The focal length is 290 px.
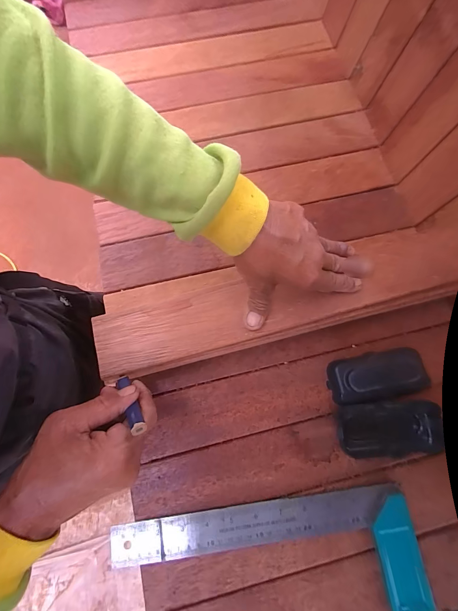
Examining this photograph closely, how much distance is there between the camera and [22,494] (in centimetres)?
18.7

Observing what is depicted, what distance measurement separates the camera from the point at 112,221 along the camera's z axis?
39.1 cm

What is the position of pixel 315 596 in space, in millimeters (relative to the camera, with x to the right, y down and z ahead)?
(84, 283, 282)

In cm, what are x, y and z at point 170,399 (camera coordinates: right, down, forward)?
(-6.7, 10.8, 33.1)

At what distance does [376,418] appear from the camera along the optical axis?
320 millimetres

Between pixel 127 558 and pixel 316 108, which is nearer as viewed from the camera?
pixel 127 558

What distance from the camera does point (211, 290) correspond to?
0.306 m

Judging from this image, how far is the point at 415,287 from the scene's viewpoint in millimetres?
310

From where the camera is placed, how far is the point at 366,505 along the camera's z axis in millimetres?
297

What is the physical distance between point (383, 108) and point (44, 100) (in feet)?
1.455

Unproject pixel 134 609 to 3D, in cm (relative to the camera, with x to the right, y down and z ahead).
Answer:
(-31.1, 99.9, 95.3)

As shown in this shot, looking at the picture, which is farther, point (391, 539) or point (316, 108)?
point (316, 108)

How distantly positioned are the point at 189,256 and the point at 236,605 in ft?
1.218

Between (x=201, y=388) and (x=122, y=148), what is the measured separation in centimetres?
25.2

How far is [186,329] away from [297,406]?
6.11 inches

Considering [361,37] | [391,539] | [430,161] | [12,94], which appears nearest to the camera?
[12,94]

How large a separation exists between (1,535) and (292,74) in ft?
2.080

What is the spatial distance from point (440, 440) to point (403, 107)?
1.351 feet

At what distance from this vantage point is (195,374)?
0.341 metres

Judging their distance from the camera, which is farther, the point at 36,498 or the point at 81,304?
the point at 81,304

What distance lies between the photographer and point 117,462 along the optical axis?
0.198 metres

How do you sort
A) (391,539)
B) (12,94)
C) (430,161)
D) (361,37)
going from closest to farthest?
(12,94) < (391,539) < (430,161) < (361,37)

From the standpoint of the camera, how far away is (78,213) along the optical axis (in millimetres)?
1392
